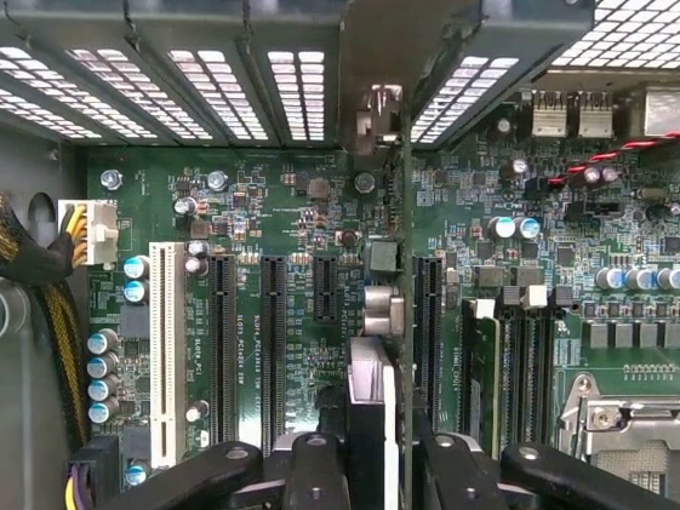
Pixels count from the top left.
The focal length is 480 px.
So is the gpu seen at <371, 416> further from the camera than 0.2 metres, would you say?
No
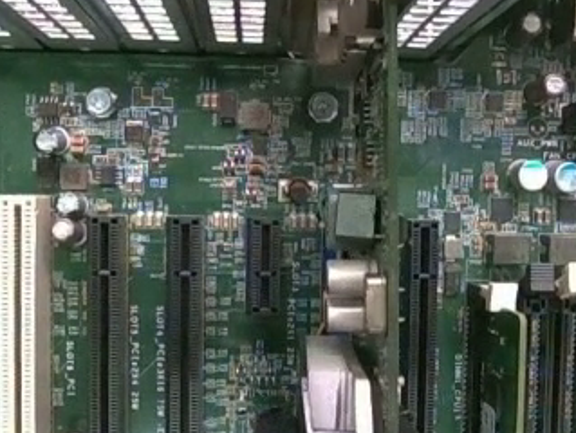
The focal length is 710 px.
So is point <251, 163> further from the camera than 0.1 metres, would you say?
Yes
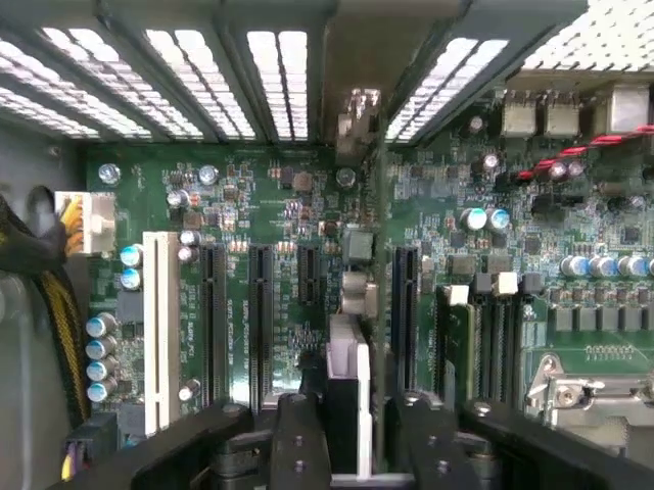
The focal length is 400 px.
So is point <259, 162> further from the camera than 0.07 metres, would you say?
Yes
